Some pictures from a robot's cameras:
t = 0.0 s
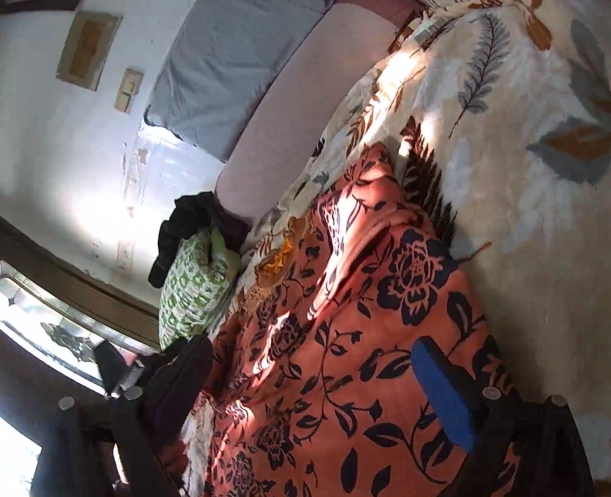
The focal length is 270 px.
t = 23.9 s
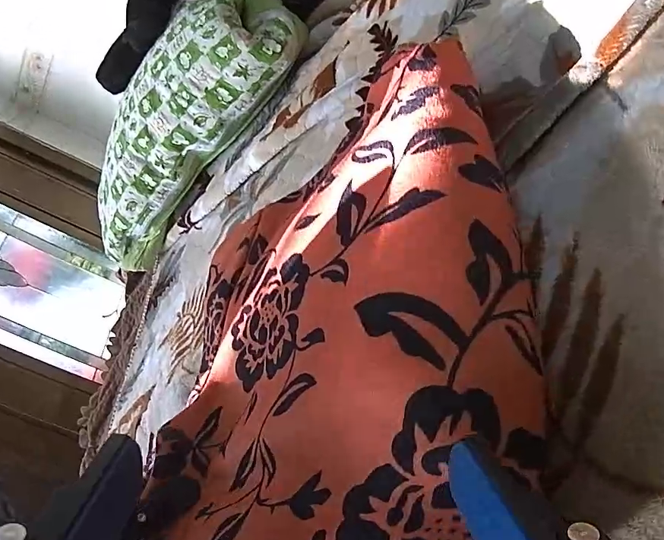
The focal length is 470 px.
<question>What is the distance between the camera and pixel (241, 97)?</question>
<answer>It's 57.8 cm away.</answer>
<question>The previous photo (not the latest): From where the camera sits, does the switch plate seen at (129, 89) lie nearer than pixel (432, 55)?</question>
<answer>No</answer>
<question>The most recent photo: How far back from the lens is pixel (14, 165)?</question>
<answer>Maybe 107.0 cm.</answer>
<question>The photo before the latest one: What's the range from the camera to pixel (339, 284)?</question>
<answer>25.4 cm or so.</answer>
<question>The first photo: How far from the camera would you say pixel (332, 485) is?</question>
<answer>Its depth is about 13.4 cm.</answer>
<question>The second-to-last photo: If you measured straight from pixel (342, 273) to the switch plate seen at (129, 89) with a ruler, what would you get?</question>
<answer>My estimate is 100.7 cm.</answer>
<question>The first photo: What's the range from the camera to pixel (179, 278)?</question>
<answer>Looks like 69.1 cm.</answer>
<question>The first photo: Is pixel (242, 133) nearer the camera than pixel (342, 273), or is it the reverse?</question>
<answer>It's pixel (342, 273).</answer>
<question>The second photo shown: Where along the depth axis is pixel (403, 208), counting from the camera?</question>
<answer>I'd say 18.6 cm.</answer>
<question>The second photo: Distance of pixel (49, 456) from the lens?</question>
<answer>Around 87.8 cm.</answer>
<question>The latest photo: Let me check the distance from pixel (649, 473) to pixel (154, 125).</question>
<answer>That's roughly 66.9 cm.</answer>
